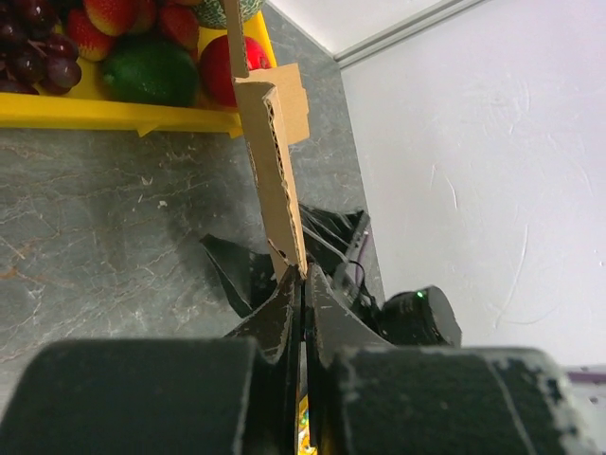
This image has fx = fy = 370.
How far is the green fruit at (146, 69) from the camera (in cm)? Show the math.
Actual size: about 7.6 cm
Edges: (102, 65), (197, 74)
Size in pixels = sqrt((197 - 102)^2 + (74 - 65)^2) = 95 px
Depth = focal length * actual size / size in pixels = 370 * 7.6 / 95 = 29.6 cm
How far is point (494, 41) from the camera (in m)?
0.695
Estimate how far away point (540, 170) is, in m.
0.657
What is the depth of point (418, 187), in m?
0.765
